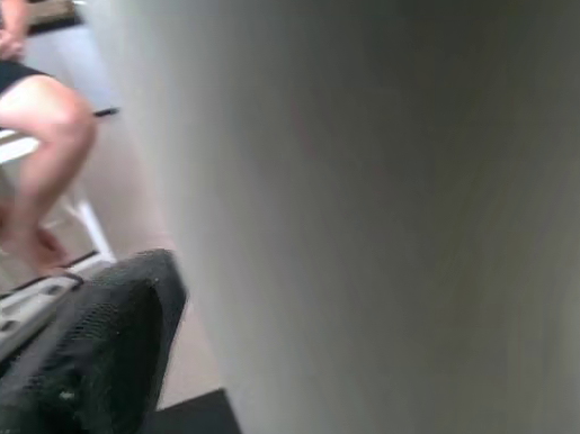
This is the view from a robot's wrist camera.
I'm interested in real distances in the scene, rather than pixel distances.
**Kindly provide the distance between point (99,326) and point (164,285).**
1.7 centimetres

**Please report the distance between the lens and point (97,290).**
7.1 centimetres

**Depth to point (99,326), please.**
6.6 centimetres

